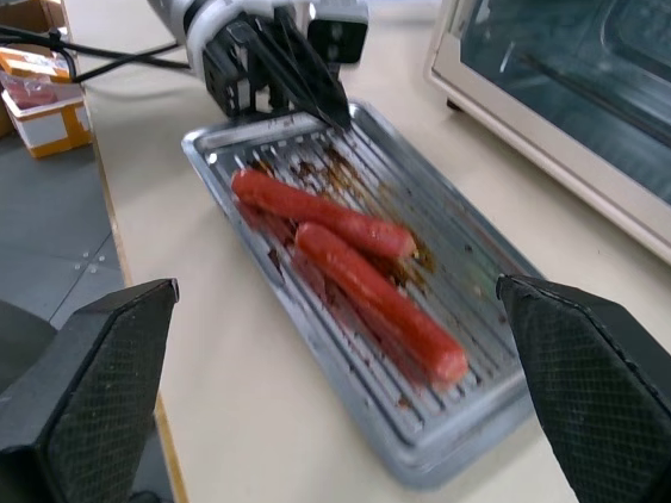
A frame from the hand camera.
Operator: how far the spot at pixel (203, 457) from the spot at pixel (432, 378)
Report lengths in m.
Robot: 0.108 meters
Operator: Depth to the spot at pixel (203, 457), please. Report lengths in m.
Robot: Around 0.194 meters.
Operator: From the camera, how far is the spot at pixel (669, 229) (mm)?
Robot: About 283 millimeters from the camera.
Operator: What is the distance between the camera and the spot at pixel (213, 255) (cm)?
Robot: Maybe 27.4 centimeters.
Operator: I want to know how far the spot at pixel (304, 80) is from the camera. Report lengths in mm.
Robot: I'd estimate 266 millimeters.
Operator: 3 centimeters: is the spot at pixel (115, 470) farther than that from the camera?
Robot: yes
